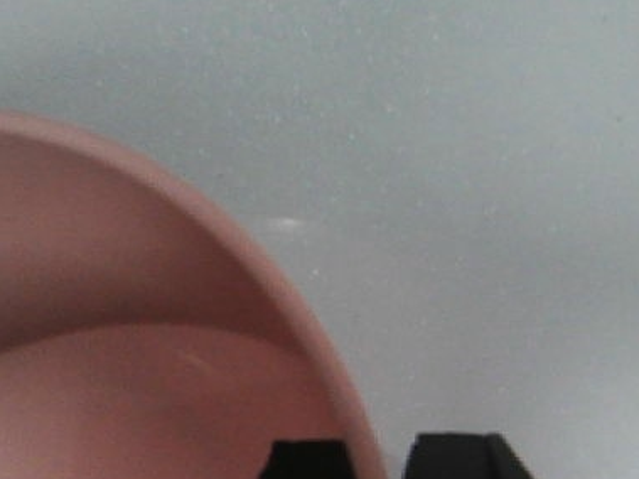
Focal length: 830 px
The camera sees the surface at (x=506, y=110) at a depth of 196 mm.
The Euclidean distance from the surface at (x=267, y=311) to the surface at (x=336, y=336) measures 42 mm.
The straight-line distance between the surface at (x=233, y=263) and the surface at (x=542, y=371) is 77 mm.
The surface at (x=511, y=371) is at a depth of 191 mm.
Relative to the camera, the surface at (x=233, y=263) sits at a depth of 167 mm.
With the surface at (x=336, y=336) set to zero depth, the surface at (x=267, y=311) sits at -38 mm.
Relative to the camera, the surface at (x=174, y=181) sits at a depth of 196 mm.
